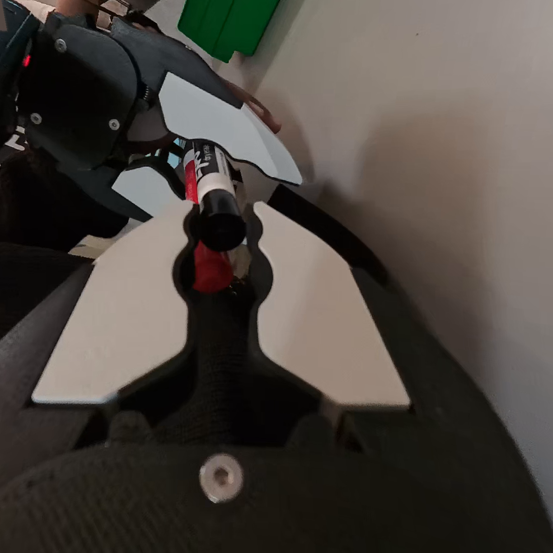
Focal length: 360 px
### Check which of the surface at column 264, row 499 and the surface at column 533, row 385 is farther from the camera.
the surface at column 533, row 385

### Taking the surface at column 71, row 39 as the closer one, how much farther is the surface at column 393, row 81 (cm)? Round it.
about 5cm

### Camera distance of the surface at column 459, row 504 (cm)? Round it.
about 6cm

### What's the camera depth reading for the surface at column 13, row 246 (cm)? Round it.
about 30cm

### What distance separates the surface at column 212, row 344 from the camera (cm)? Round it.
about 30cm

